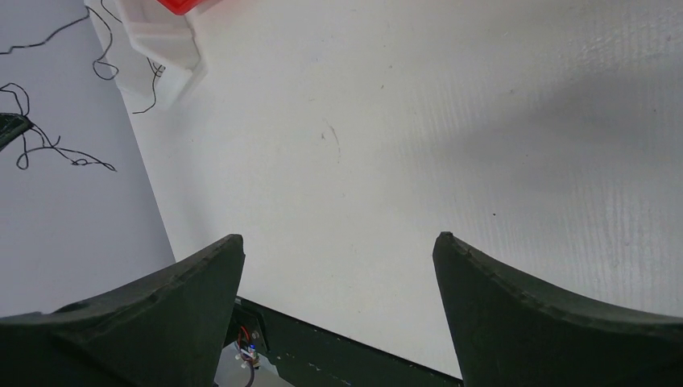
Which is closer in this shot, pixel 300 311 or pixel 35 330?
pixel 35 330

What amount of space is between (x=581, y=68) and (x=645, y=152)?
54mm

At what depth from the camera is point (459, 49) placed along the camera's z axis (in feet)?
0.745

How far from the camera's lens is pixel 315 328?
17.80 inches

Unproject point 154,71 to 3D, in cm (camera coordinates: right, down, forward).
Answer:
(-26.6, -17.5, 50.2)

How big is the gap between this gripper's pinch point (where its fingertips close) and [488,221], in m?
0.145

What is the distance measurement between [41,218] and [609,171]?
89.6 centimetres

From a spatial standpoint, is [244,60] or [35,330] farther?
[244,60]

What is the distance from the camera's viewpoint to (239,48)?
396 mm

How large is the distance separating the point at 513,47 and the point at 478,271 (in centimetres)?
16.4

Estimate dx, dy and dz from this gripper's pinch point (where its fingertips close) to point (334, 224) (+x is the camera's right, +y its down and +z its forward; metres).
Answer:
(-0.003, 0.015, 0.215)

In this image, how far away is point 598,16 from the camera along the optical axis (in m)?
0.174

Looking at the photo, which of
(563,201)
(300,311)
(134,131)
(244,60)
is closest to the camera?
(563,201)

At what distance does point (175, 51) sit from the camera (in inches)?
17.21

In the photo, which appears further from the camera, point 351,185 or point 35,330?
point 351,185

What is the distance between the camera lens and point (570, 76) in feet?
0.621

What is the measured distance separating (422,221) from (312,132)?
5.54 inches

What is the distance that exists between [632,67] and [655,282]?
4.61 inches

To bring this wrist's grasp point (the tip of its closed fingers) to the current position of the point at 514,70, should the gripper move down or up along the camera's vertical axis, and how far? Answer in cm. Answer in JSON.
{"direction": "up", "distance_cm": 9.1}

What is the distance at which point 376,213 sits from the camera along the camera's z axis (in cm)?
32.0

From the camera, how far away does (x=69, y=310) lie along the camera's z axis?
69 millimetres

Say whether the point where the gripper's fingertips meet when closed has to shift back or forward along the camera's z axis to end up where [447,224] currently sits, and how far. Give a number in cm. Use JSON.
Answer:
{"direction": "forward", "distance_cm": 12.1}

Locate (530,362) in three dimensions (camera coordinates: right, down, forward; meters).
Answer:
(0.041, 0.036, 0.073)

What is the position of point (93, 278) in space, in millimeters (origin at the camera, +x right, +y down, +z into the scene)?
(-530, 187, 748)

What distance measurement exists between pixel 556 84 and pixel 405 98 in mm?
102

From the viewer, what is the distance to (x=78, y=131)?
734 millimetres

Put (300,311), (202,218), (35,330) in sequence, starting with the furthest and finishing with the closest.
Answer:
1. (202,218)
2. (300,311)
3. (35,330)
